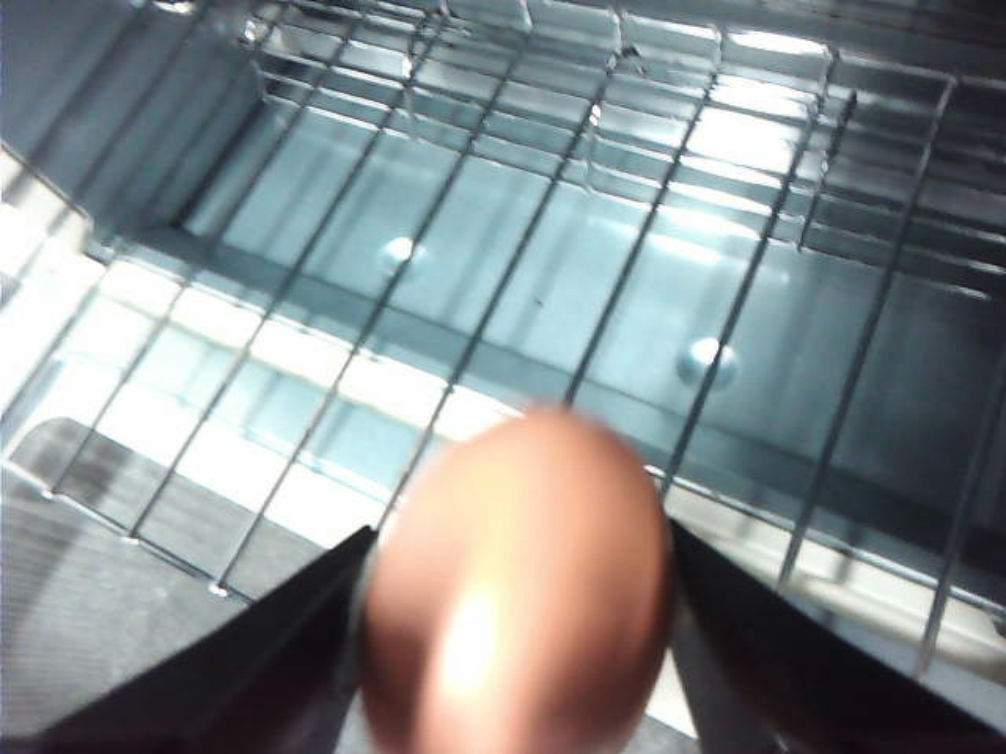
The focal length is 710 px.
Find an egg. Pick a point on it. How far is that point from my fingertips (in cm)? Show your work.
Where the fingertips would meet: at (521, 544), depth ≈ 12.3 cm
Egg: at (519, 592), depth ≈ 9.2 cm
Ahead = object depth − fingertip depth = 9.2 − 12.3 = -3.1 cm
Right of the fingertips ≈ 0.0 cm
Down from the fingertips ≈ -0.1 cm
Distance = √(ahead² + right² + down²) = √((-3.1)² + 0.0² + (-0.1)²) = 3.1 cm
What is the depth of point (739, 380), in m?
0.20
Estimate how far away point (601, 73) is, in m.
0.24
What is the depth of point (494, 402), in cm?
19.4
